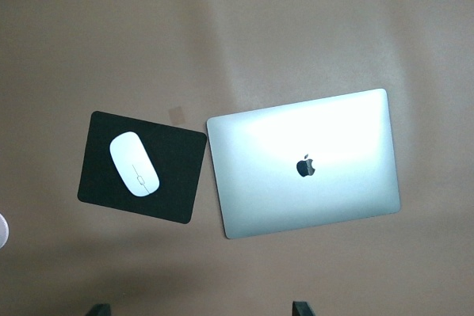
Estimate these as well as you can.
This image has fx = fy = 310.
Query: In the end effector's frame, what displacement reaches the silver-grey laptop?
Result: Right by 150 millimetres; up by 80 millimetres; forward by 366 millimetres
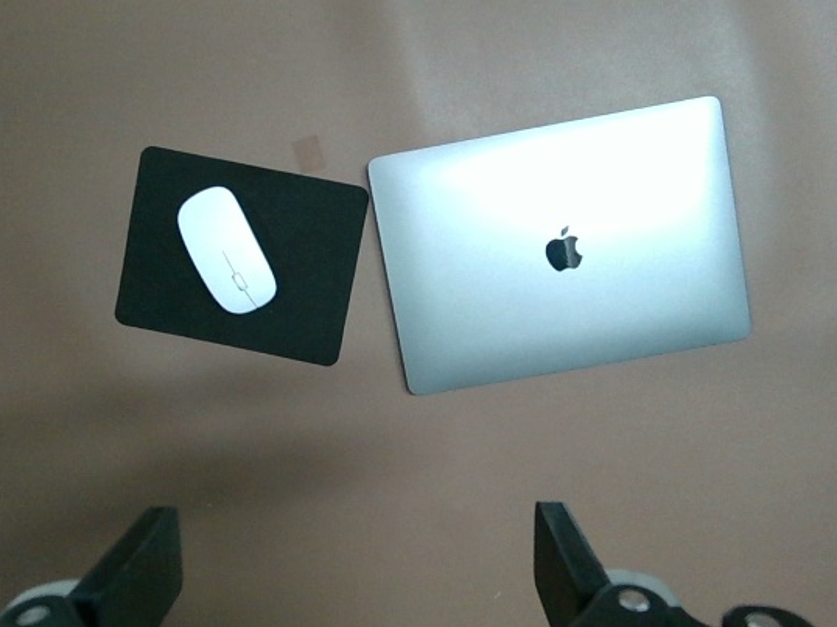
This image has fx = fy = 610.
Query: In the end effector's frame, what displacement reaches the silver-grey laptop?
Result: Right by 157 millimetres; up by 69 millimetres; forward by 364 millimetres
